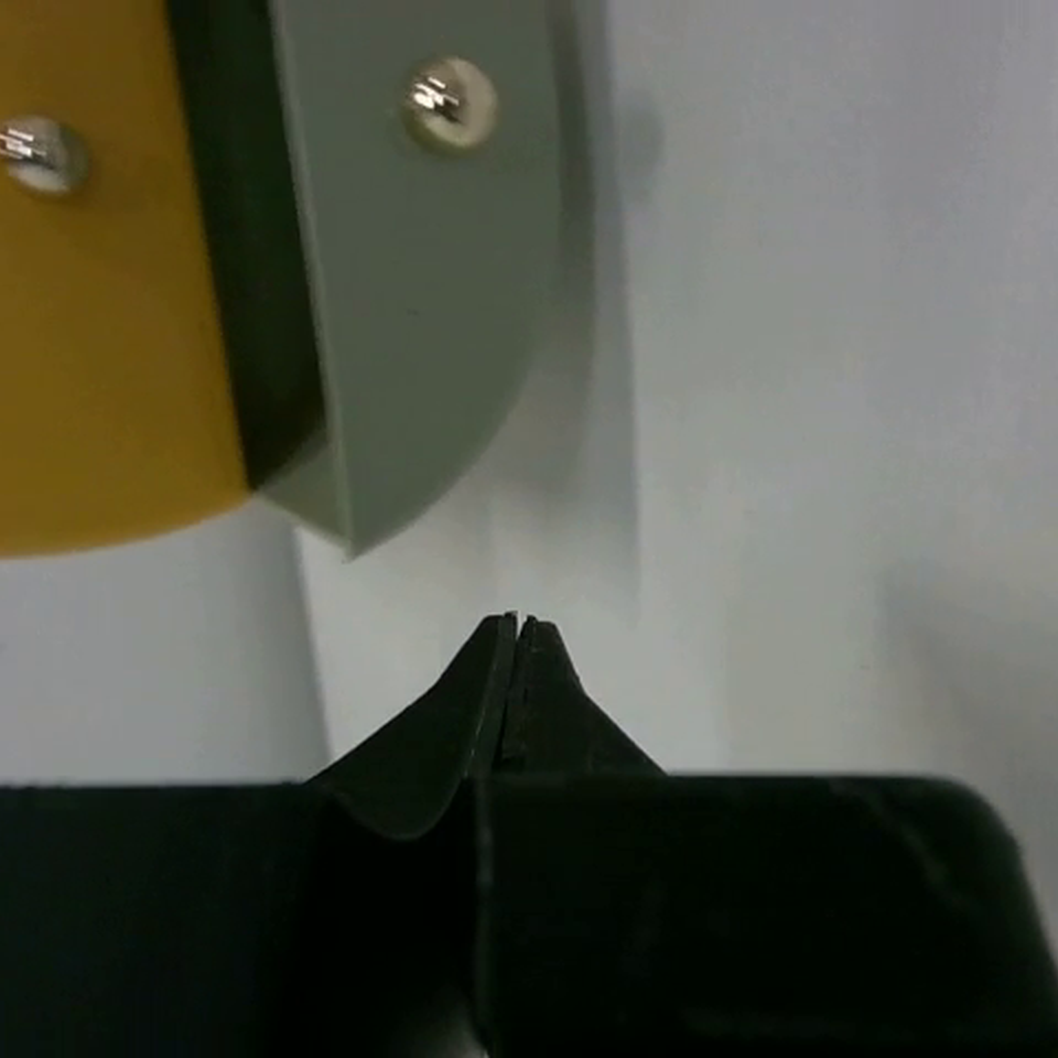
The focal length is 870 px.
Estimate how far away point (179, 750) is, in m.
0.659
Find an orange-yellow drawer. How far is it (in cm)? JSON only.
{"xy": [65, 314], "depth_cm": 25.1}
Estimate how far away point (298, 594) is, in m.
0.673
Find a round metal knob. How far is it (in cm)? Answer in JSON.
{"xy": [45, 155], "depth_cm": 23.1}
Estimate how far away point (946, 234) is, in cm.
17.2
